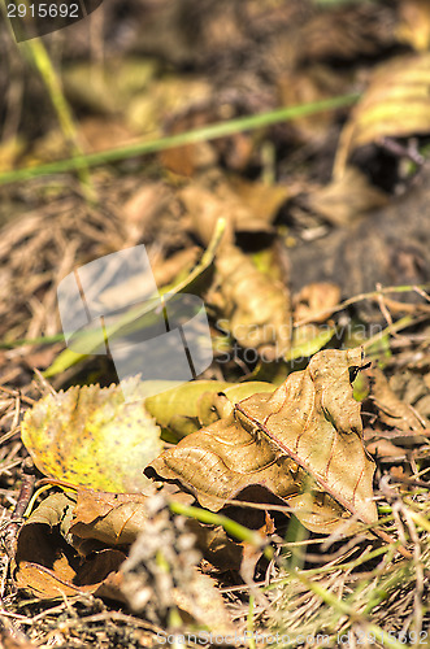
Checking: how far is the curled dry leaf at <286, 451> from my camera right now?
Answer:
Maybe 22.1 cm.
